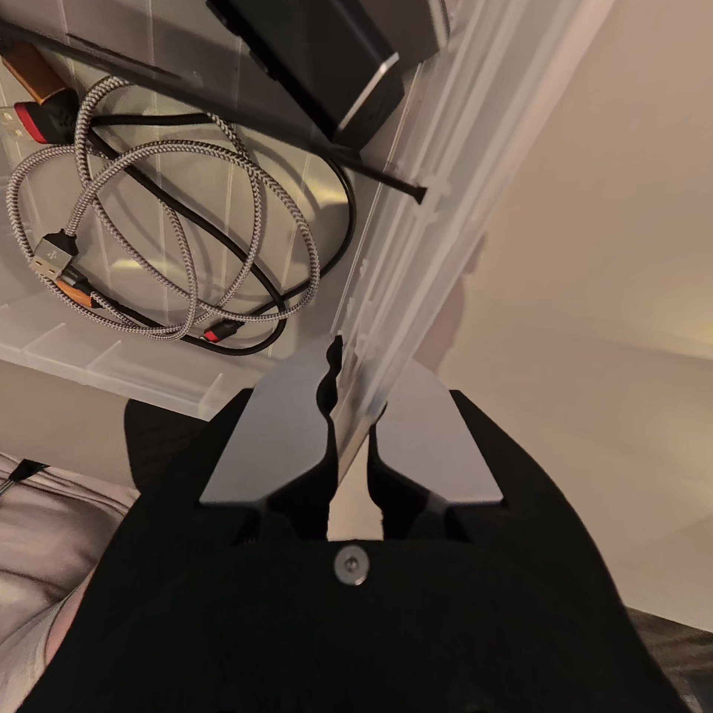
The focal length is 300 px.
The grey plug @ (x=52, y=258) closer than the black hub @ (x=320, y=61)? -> Nope
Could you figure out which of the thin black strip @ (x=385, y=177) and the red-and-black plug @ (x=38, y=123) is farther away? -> The red-and-black plug
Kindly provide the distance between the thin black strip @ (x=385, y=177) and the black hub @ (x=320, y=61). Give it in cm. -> 3.7cm
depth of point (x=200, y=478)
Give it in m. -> 0.069m
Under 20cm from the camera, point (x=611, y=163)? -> Yep
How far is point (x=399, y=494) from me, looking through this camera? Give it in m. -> 0.069m
